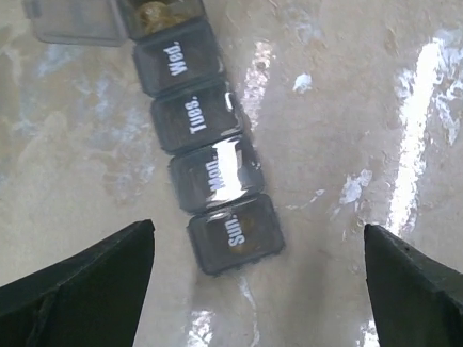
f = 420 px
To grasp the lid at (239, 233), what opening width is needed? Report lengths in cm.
2.5 centimetres
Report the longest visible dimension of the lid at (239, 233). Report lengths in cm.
3.8 centimetres
